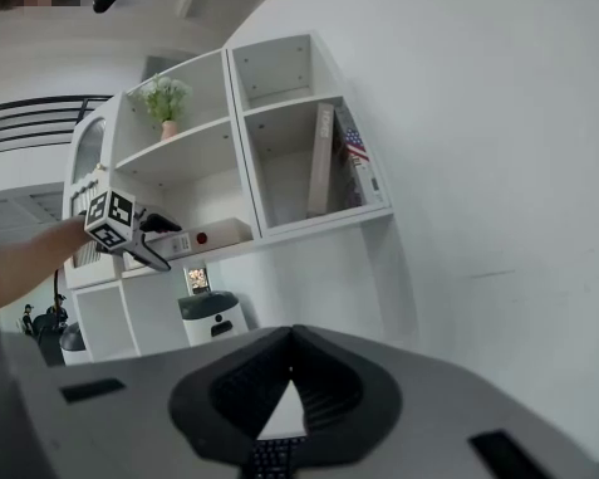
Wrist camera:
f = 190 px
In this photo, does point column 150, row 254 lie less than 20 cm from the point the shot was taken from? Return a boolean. false
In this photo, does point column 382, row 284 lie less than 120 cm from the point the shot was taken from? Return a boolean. true
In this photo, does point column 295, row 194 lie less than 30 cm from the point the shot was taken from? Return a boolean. false
